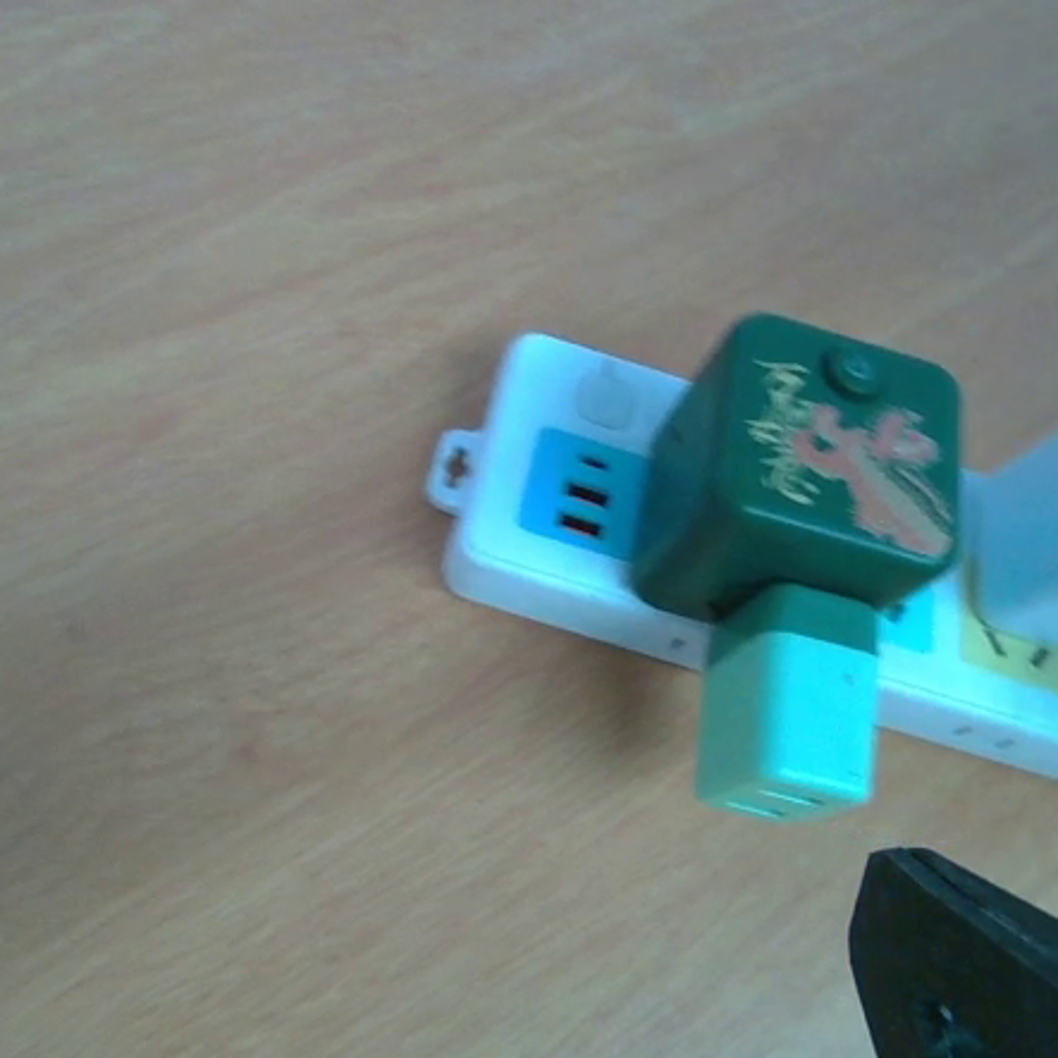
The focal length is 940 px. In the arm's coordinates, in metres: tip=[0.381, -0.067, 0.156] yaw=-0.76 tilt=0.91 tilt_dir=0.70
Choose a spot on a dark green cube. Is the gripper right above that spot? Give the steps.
Dark green cube: pixel (806, 469)
Spot straight below the gripper: (339, 966)
Offset right in the image ≈ 0.089 m
Offset up in the image ≈ 0.094 m
Image right, in the arm's axes = (cos(yaw), sin(yaw)) = (cos(-0.76), sin(-0.76)) = (0.725, -0.689)
Image up, in the arm's axes = (-sin(yaw), cos(yaw)) = (0.689, 0.725)
Move = offset right * image right + offset up * image up = 0.089 * (0.725, -0.689) + 0.094 * (0.689, 0.725) = (0.129, 0.007) m
Target = tip + move = (0.381, -0.067) + (0.129, 0.007) = (0.510, -0.060) m
Length of the move = sqrt(0.129^2 + 0.007^2) = 0.129 m
Lined up (within 0.02 m)? 0.129 >= 0.02, so no
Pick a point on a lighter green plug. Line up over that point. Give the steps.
Lighter green plug: pixel (786, 691)
Spot straight below the gripper: (339, 966)
Offset right in the image ≈ 0.088 m
Offset up in the image ≈ 0.052 m
Image right, in the arm's axes = (cos(yaw), sin(yaw)) = (cos(-0.76), sin(-0.76)) = (0.725, -0.689)
Image up, in the arm's axes = (-sin(yaw), cos(yaw)) = (0.689, 0.725)
Move = offset right * image right + offset up * image up = 0.088 * (0.725, -0.689) + 0.052 * (0.689, 0.725) = (0.100, -0.023) m
Target = tip + move = (0.381, -0.067) + (0.100, -0.023) = (0.481, -0.090) m
Length of the move = sqrt(0.100^2 + (-0.023)^2) = 0.103 m
Lined up to begin with (within 0.02 m)? 0.103 >= 0.02, so no
